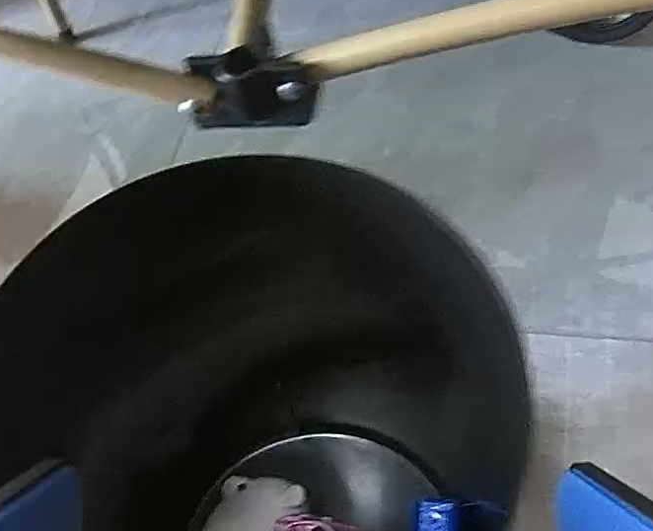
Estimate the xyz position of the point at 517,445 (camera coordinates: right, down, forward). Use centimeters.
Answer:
(6.2, 5.8, 22.9)

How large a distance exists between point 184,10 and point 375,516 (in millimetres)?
626

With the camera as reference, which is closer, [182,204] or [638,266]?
[182,204]

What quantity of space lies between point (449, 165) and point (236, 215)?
0.360 metres

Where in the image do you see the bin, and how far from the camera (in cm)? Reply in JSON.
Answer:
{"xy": [222, 295], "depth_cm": 35.7}

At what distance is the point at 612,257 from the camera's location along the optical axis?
1.864 feet

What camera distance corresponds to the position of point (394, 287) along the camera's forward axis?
33.0cm

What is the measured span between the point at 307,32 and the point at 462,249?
22.61 inches

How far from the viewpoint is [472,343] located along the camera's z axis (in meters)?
0.291

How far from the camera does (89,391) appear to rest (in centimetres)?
33.5

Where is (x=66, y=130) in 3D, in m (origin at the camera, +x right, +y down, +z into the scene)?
(-0.275, -0.144, 0.737)

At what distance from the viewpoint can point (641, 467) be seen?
0.470 metres

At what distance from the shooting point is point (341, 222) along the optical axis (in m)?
0.309

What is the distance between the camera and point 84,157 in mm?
709

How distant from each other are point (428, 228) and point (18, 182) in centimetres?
56.3

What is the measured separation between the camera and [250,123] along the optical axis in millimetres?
274

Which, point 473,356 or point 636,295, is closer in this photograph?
point 473,356
